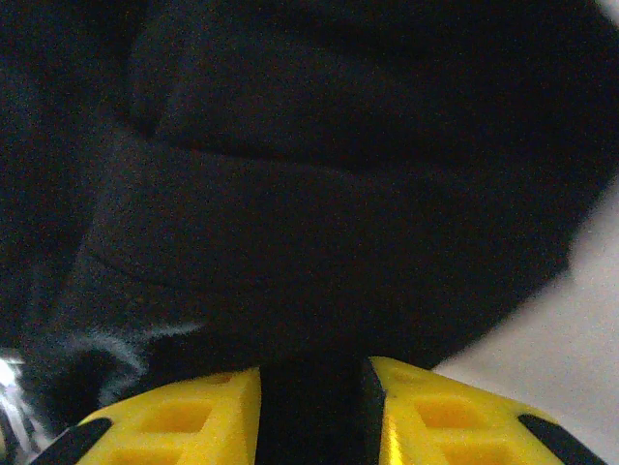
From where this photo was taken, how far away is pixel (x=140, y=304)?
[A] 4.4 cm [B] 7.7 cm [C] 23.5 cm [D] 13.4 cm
B
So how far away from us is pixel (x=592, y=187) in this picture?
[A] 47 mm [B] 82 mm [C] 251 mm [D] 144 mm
B
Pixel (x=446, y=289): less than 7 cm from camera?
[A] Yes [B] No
B
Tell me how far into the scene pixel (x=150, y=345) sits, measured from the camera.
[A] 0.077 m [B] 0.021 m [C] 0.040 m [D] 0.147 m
A
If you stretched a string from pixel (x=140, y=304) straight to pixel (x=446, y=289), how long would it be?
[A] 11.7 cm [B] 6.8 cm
B
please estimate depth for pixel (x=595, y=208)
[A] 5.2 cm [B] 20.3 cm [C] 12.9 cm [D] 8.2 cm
D
